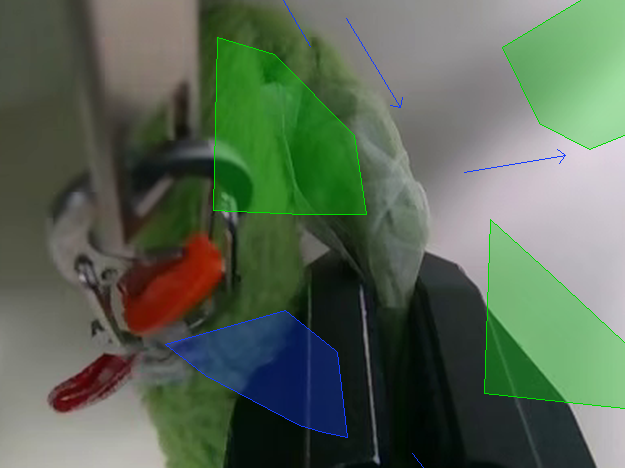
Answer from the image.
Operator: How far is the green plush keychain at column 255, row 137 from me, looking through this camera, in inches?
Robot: 3.1
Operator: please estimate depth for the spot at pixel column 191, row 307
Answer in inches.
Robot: 2.8
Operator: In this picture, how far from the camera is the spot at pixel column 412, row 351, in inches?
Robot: 2.7
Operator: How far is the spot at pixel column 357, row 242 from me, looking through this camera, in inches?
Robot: 3.0
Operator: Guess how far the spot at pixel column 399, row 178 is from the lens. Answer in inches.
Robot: 3.1
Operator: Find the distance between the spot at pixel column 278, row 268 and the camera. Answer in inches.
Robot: 2.9
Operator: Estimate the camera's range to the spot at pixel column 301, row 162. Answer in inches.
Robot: 3.2
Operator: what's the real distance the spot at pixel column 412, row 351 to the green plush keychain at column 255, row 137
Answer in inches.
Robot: 1.3
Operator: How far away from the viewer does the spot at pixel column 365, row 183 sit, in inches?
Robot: 3.0
